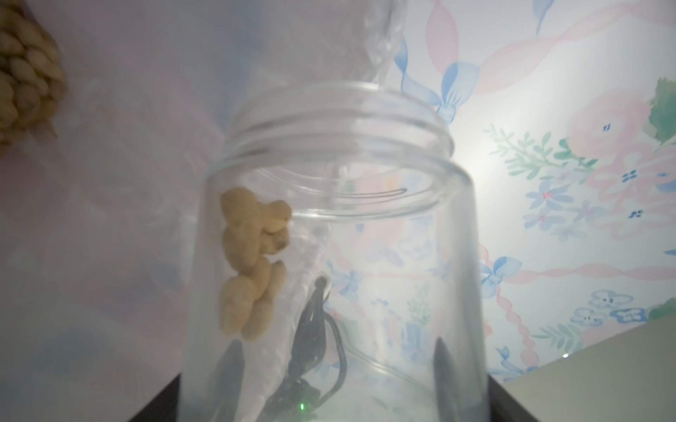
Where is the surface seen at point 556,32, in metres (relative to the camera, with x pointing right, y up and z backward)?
(0.294, 0.225, -0.311)

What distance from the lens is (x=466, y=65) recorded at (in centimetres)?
36.3

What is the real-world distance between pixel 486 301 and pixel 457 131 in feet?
1.419

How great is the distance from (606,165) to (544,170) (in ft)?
0.250

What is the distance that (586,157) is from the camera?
1.234 feet

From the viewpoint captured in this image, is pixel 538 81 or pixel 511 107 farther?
pixel 511 107

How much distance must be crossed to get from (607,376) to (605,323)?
0.495 ft

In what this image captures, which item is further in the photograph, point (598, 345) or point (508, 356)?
point (508, 356)

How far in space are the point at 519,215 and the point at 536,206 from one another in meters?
0.030

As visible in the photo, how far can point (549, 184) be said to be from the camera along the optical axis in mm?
415

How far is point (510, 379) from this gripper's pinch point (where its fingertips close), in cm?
96.4

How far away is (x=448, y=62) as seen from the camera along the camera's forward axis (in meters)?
0.369

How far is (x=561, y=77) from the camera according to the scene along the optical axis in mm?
334

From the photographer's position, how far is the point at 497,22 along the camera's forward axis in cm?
32.5

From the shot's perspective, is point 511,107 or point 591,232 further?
point 591,232

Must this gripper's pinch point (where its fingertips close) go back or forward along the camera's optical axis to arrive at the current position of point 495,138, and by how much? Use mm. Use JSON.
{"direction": "forward", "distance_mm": 308}

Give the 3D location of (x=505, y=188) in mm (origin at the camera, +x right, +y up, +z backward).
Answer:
(323, 46, -444)

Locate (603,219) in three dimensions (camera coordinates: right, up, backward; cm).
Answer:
(47.8, -0.7, -41.6)

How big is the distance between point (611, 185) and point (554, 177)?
0.255ft

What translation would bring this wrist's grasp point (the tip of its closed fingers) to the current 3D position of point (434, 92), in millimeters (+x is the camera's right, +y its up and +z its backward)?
(170, 243, -302)

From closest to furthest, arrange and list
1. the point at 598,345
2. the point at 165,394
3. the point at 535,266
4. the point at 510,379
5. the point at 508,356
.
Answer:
1. the point at 165,394
2. the point at 535,266
3. the point at 598,345
4. the point at 508,356
5. the point at 510,379

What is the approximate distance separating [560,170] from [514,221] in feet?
0.370

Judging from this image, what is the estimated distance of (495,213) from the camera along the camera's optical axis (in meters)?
0.476

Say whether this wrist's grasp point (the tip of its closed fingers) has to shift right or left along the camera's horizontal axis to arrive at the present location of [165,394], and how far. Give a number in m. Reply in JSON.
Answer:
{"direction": "left", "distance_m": 0.043}

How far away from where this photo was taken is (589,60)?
316 millimetres

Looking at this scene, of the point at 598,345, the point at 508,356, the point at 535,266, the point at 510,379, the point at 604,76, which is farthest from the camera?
the point at 510,379

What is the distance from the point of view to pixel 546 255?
0.488 meters
